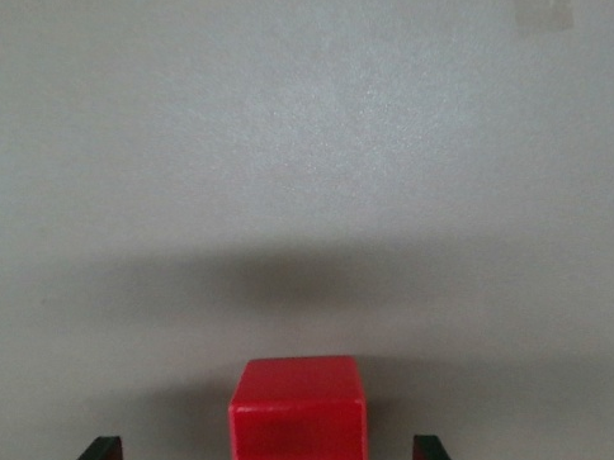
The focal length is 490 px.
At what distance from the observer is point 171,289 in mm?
218

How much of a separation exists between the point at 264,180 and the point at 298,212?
0.020 meters

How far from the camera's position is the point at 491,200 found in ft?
0.704

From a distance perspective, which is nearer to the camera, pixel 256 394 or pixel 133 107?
pixel 256 394

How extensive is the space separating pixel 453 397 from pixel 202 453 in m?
0.120

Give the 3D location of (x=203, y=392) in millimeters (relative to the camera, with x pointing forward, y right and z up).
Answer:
(222, -48, -75)

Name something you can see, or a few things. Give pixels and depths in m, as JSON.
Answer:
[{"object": "red block", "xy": [301, 439], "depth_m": 0.177}]

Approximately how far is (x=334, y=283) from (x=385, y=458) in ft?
0.286

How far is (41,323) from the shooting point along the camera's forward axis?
22.0cm

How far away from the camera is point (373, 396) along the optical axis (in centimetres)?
22.2

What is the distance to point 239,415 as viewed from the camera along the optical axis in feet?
0.578

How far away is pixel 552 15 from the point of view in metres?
0.208

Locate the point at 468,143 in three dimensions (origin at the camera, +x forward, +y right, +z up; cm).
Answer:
(21.3, 6.9, 3.6)

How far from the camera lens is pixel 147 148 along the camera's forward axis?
21.3cm

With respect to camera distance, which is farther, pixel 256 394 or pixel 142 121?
pixel 142 121

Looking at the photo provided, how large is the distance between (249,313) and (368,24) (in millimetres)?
133

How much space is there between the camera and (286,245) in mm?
216
